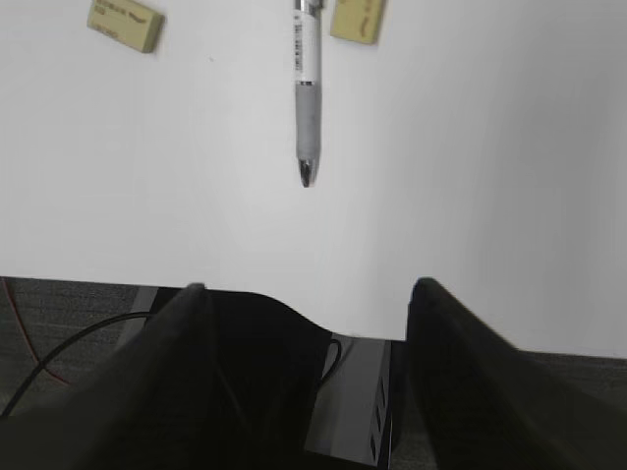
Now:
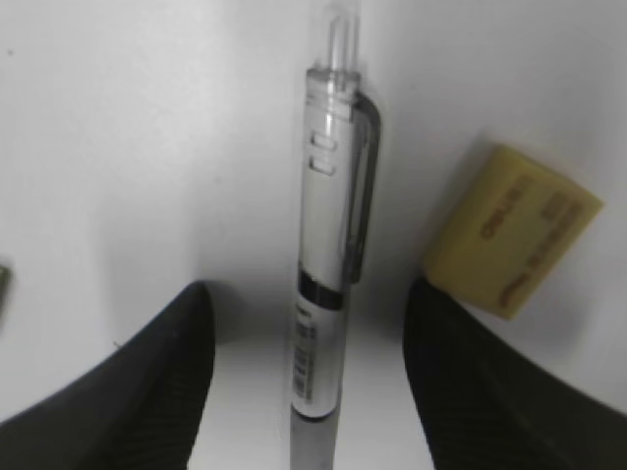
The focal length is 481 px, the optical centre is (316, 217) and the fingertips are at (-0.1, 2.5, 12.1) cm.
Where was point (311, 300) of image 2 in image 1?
[299, 9]
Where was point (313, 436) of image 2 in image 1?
[305, 95]
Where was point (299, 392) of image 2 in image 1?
[297, 67]
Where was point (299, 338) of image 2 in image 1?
[294, 34]
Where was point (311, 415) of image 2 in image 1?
[302, 80]
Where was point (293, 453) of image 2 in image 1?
[296, 108]
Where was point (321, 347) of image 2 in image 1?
[306, 37]
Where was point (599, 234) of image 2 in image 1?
out of view
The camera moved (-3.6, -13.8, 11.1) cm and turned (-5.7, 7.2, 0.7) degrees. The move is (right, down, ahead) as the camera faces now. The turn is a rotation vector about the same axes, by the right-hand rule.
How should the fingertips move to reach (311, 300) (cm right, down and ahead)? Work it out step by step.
In image 1: (299, 9)
Lens distortion: small
With the camera's turn undone = (299, 9) rotated by (5.7, -7.2, -0.7) degrees = (232, -53)
Shift in y = -53 − 300 = -353 px
Pixels from centre = -53 − 217 = -270 px
Depth = (focal length × move down − pixels from centre × move ahead) ÷ shift = (481 × (-13.8) − (-270) × 11.1) ÷ (-353) = (-6637.8 − (-2997)) ÷ (-353) = -3640.8 ÷ (-353) = 10.3 cm
Right of the camera = (x − centre x) × depth ÷ focal length = (311 − 316) × 10.3 ÷ 481 = -0.1 cm
Down from the camera = (y − centre y) × depth ÷ focal length = (300 − 217) × 10.3 ÷ 481 = 1.8 cm
Offset = (right, down, depth) − fingertips = (-0.1, 1.8, 10.3) − (-0.1, 2.5, 12.1) = (0.0, -0.7, -1.8) cm
Would closing now pinch that exact spot? maybe
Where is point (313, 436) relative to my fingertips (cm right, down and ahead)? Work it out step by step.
In image 1: (305, 95)
Lens distortion: small
With the camera's turn undone = (305, 95) rotated by (5.7, -7.2, -0.7) degrees = (241, 41)
Shift in y = 41 − 436 = -395 px
Pixels from centre = 41 − 217 = -176 px
Depth = (focal length × move down − pixels from centre × move ahead) ÷ shift = (481 × (-13.8) − (-176) × 11.1) ÷ (-395) = (-6637.8 − (-1953.6)) ÷ (-395) = -4684.2 ÷ (-395) = 11.9 cm
Right of the camera = (x − centre x) × depth ÷ focal length = (313 − 316) × 11.9 ÷ 481 = -0.1 cm
Down from the camera = (y − centre y) × depth ÷ focal length = (436 − 217) × 11.9 ÷ 481 = 5.4 cm
Offset = (right, down, depth) − fingertips = (-0.1, 5.4, 11.9) − (-0.1, 2.5, 12.1) = (0.0, 2.9, -0.2) cm
Would closing now pinch that exact spot? no
